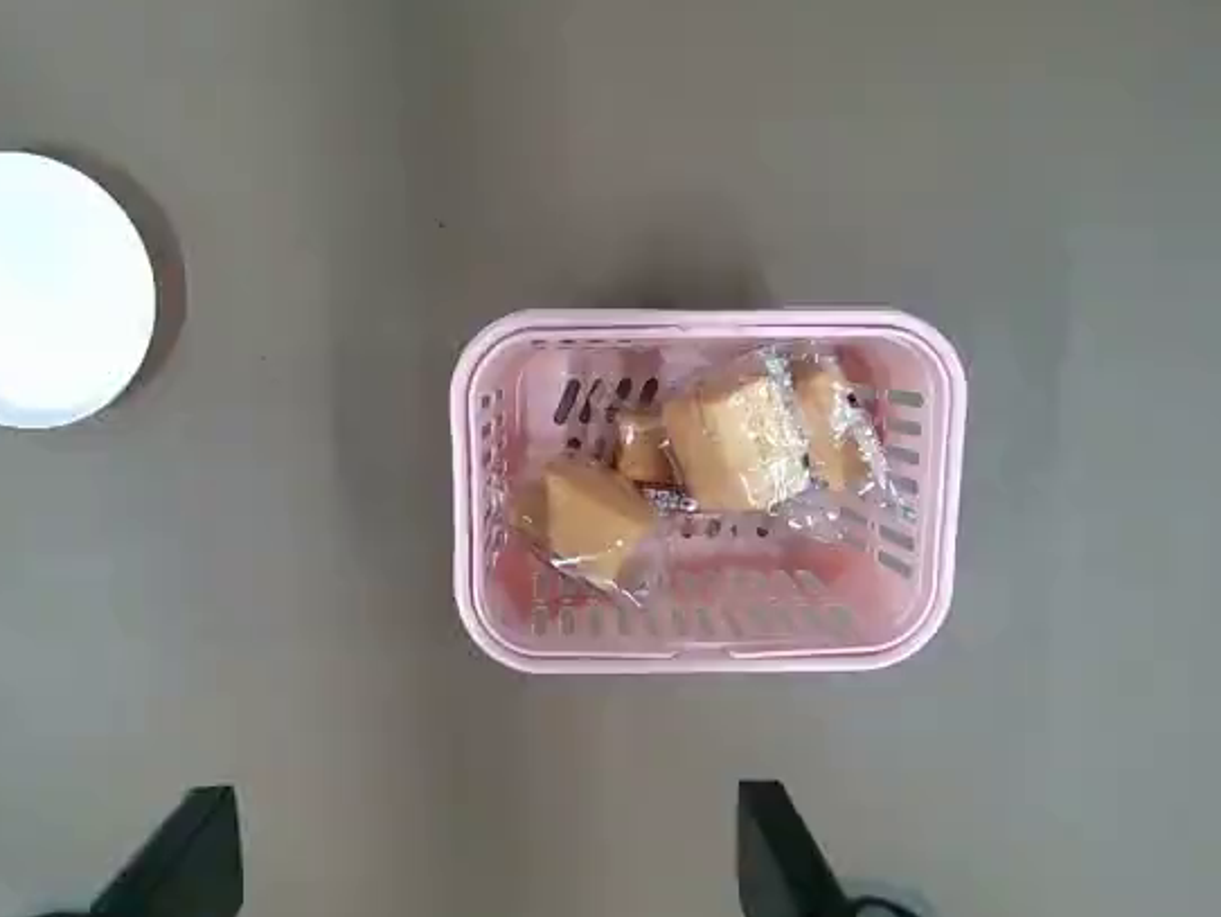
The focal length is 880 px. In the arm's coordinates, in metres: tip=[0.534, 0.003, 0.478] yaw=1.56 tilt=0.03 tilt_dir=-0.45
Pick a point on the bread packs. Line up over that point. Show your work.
Bread packs: at (710, 460)
Going straight down, the gripper lands at: (540, 483)
Gap right in the image ≈ 0.102 m
Gap up in the image ≈ 0.014 m
Image right, in the arm's axes = (cos(yaw), sin(yaw)) = (cos(1.56), sin(1.56)) = (0.011, 1.000)
Image up, in the arm's axes = (-sin(yaw), cos(yaw)) = (-1.000, 0.011)
Move = gap right · image right + gap up · image up = 0.102 · (0.011, 1.000) + 0.014 · (-1.000, 0.011) = (-0.013, 0.102) m
New position = tip + move = (0.534, 0.003) + (-0.013, 0.102) = (0.521, 0.105) m
Length of the move = √((-0.013)² + 0.102²) = 0.103 m
Lined up before moving (within 0.02 m)? 0.103 ≥ 0.02, so no
